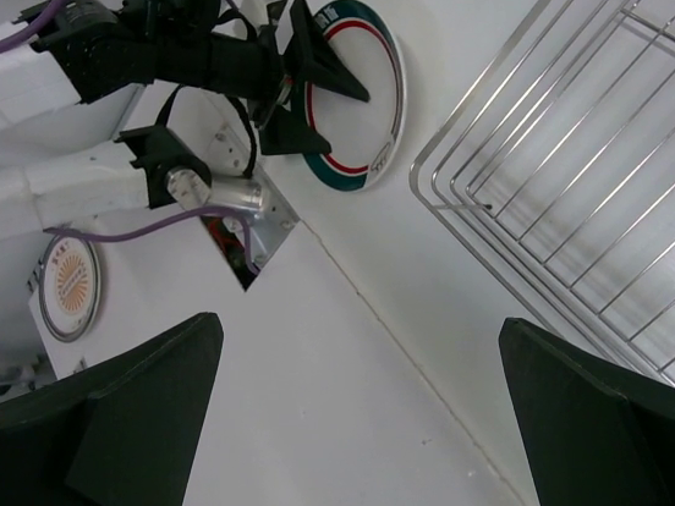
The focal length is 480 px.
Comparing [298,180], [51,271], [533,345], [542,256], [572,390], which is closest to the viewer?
[572,390]

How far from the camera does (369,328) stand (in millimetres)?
524

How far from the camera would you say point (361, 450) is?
52.0 centimetres

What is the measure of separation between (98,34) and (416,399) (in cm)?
43.4

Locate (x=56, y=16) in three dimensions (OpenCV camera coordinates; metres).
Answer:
(-0.221, -0.187, 0.392)

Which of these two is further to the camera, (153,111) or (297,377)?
(153,111)

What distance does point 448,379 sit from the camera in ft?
1.546

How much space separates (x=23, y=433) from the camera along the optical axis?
67 mm

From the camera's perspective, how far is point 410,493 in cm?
48.3

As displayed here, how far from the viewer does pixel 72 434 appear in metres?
0.077

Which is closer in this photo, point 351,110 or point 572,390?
point 572,390

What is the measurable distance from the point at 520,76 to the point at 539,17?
0.055m

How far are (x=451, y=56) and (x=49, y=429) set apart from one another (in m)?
0.499

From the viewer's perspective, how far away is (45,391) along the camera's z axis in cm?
9.0

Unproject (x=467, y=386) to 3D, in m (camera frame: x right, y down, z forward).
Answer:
(0.127, 0.130, 0.458)

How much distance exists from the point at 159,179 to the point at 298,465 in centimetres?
36.2

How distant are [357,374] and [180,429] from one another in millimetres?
424

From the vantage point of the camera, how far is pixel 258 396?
0.615m

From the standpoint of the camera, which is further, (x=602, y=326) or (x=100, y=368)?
(x=602, y=326)

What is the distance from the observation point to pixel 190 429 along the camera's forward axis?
12.6 centimetres

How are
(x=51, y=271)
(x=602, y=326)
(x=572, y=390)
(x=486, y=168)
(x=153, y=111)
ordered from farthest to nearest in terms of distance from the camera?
(x=51, y=271), (x=153, y=111), (x=486, y=168), (x=602, y=326), (x=572, y=390)

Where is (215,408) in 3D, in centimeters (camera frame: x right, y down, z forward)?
(-16.5, 21.2, 66.1)

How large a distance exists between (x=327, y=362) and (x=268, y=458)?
15.6 cm
